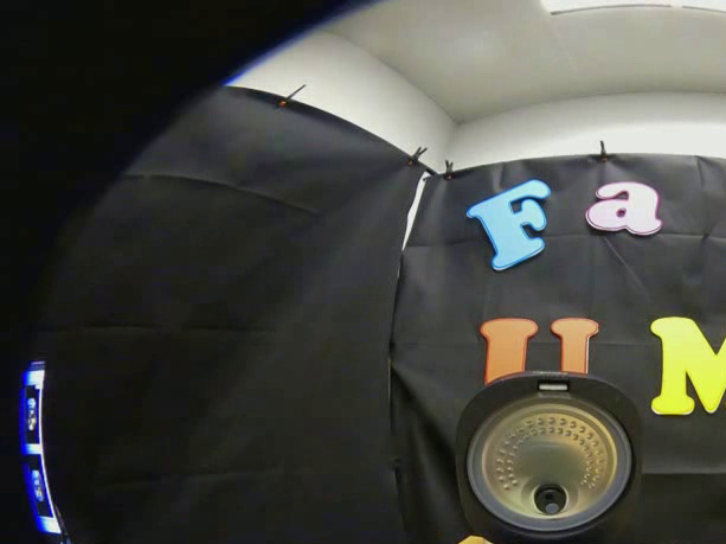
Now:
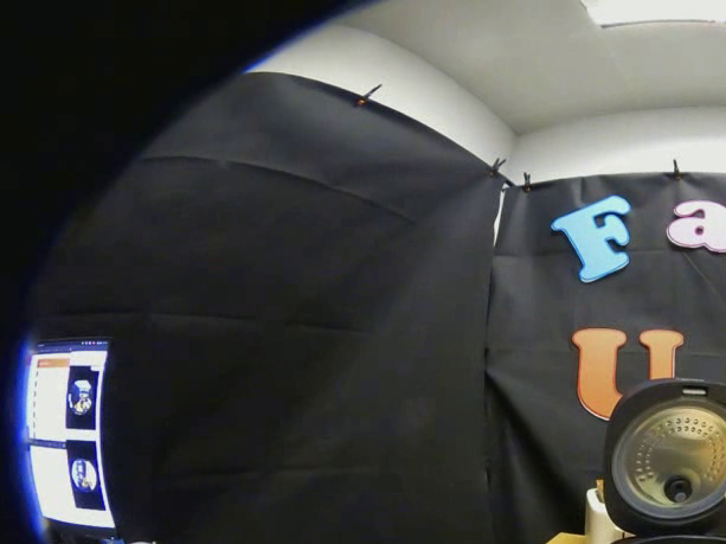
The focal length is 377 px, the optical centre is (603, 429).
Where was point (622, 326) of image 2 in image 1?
[534, 315]
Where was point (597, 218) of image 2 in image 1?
[514, 203]
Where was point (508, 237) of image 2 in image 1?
[423, 227]
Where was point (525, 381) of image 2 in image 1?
[431, 375]
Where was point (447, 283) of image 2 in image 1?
[354, 277]
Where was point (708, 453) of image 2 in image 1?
[583, 457]
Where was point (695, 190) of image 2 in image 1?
[622, 171]
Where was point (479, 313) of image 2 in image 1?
[387, 306]
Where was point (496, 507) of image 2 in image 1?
[407, 508]
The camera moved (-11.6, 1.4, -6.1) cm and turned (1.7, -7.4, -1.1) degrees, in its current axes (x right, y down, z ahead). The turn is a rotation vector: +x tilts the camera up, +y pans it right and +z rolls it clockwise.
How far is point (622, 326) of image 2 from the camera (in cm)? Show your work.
In image 1: (534, 315)
Lens distortion: too large to triangulate
Estimated depth ≈ 108.0 cm
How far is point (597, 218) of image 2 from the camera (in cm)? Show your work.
In image 1: (514, 203)
Lens distortion: too large to triangulate
Estimated depth ≈ 109.0 cm
